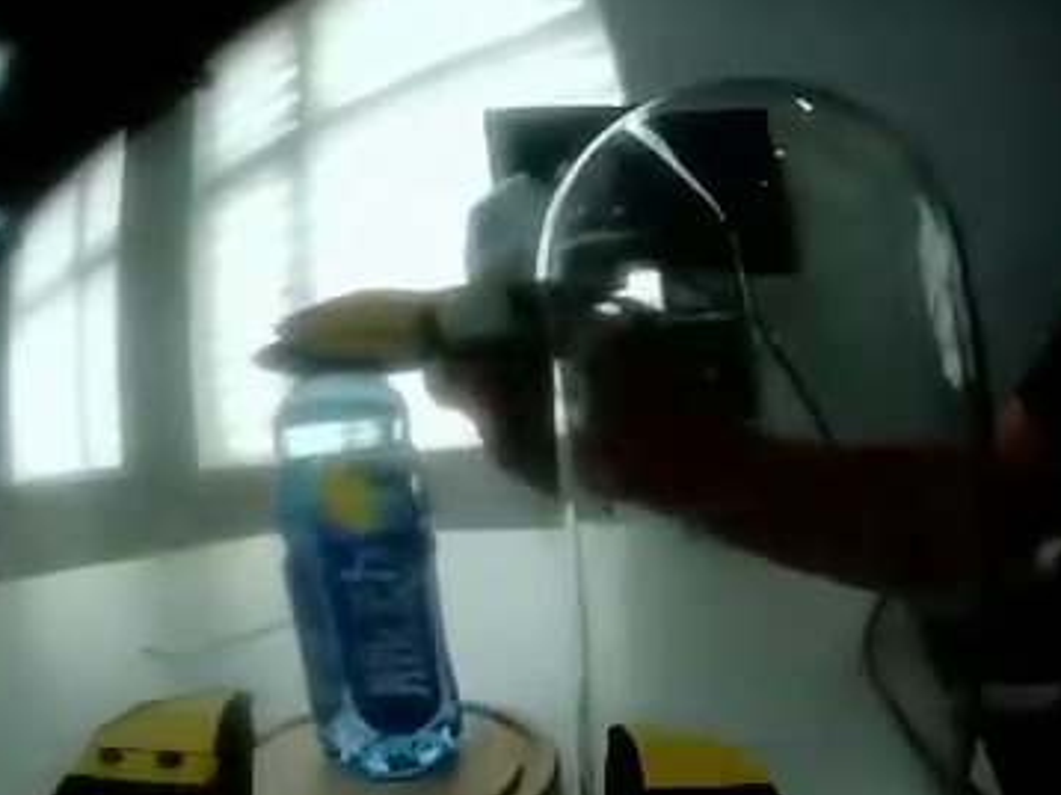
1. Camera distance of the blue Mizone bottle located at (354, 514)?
Maybe 249 millimeters.
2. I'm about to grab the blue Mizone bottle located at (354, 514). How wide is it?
65 millimeters, roughly.
